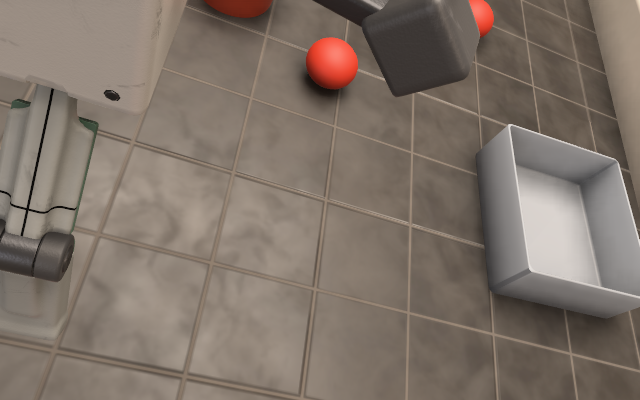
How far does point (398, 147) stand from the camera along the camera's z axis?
566mm

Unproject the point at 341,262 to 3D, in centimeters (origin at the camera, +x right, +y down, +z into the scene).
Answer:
(1.9, 5.6, 47.4)

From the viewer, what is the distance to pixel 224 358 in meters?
0.398

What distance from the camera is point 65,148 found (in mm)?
157

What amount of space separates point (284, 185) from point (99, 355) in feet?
0.690

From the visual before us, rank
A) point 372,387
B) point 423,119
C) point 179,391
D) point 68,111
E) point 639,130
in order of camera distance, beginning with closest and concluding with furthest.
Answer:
point 68,111 → point 179,391 → point 372,387 → point 423,119 → point 639,130

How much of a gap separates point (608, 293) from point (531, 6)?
493 mm

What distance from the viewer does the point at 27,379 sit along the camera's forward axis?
34.6 centimetres

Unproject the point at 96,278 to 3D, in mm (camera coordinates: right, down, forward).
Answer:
(-165, 58, 392)

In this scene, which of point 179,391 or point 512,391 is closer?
point 179,391

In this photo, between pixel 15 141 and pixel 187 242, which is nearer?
pixel 15 141

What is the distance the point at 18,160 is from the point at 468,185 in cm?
49.2

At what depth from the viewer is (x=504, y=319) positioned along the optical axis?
1.675 ft

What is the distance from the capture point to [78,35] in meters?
0.125

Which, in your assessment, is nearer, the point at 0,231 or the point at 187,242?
the point at 0,231

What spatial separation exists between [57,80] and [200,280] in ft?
0.974

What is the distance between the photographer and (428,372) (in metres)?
0.454

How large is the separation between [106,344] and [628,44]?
2.579ft

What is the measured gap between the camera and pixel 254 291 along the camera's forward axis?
16.99 inches

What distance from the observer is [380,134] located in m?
0.565

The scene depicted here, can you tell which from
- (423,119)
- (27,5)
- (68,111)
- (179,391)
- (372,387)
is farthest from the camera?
(423,119)

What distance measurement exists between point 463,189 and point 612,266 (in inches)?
7.01

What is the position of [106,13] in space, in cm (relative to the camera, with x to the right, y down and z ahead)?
(-4.8, -4.2, 11.9)
